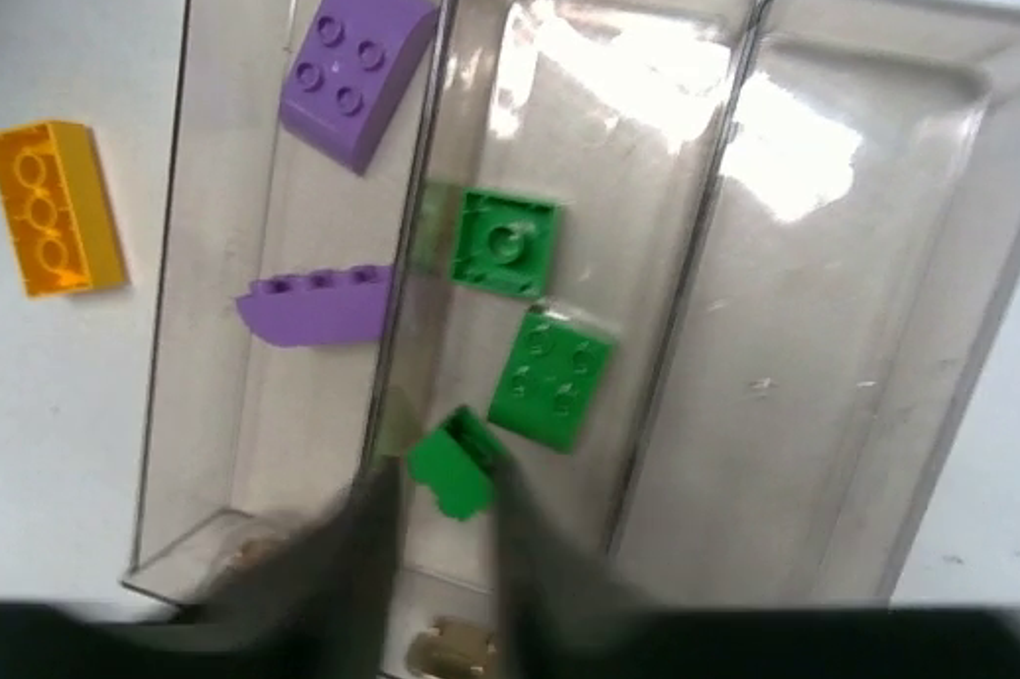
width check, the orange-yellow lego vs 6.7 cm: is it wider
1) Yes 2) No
2
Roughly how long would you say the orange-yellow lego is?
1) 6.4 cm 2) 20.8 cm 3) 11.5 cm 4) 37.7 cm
1
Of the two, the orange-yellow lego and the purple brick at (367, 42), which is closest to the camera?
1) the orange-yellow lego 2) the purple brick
2
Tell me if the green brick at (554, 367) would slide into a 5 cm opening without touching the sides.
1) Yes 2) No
1
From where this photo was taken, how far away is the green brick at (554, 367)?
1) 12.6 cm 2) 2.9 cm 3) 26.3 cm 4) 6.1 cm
3
